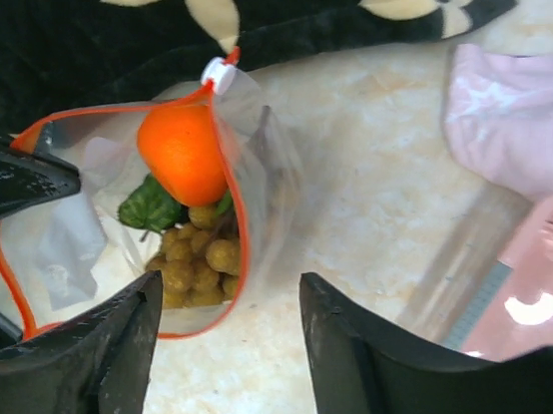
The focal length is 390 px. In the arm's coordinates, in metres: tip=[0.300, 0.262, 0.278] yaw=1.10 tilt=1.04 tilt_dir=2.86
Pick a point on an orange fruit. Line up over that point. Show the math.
Orange fruit: at (178, 145)
Going straight down, the gripper lands at: (313, 275)
Gap right in the picture ≈ -0.057 m
Gap up in the picture ≈ 0.077 m
Picture right, in the arm's axes = (cos(yaw), sin(yaw)) = (cos(1.10), sin(1.10)) = (0.454, 0.891)
Picture up, in the arm's axes = (-sin(yaw), cos(yaw)) = (-0.891, 0.454)
Move = gap right × picture right + gap up × picture up = -0.057 × (0.454, 0.891) + 0.077 × (-0.891, 0.454) = (-0.094, -0.016) m
Goal = tip + move = (0.300, 0.262) + (-0.094, -0.016) = (0.206, 0.246) m
Distance to move = √((-0.094)² + (-0.016)²) = 0.095 m
Lined up to begin with (within 0.02 m)? 0.095 ≥ 0.02, so no
